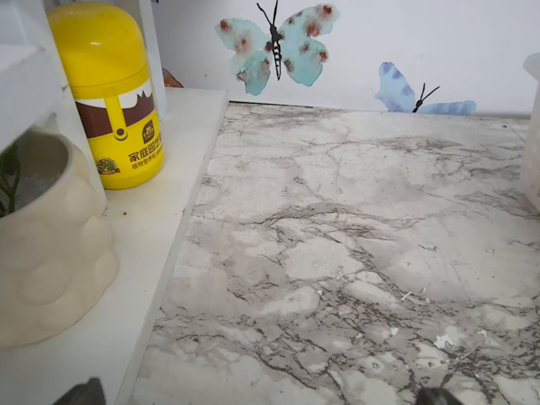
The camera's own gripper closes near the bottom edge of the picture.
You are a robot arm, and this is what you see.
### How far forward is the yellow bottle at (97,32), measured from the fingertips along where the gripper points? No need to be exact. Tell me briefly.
Still 19 cm.

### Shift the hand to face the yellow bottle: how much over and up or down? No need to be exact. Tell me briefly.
Adjust 11 cm left and 9 cm up.

